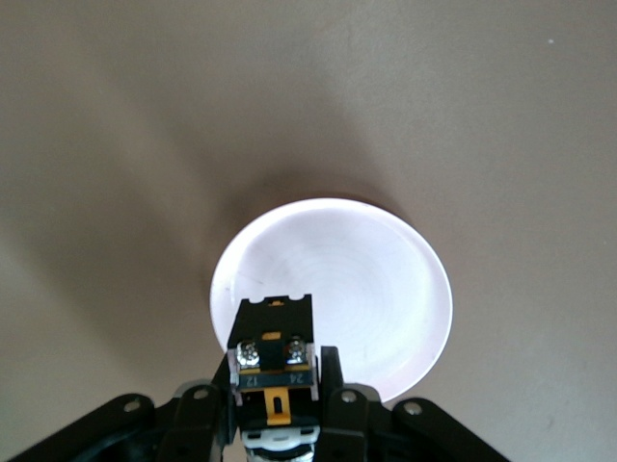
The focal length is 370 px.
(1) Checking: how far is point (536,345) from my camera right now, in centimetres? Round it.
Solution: 30
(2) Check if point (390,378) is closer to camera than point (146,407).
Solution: No.
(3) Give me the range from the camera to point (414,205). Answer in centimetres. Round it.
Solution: 27
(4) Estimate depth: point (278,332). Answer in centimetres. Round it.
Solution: 13
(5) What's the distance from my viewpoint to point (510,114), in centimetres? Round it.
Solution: 25
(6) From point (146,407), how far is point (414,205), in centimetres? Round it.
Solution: 22
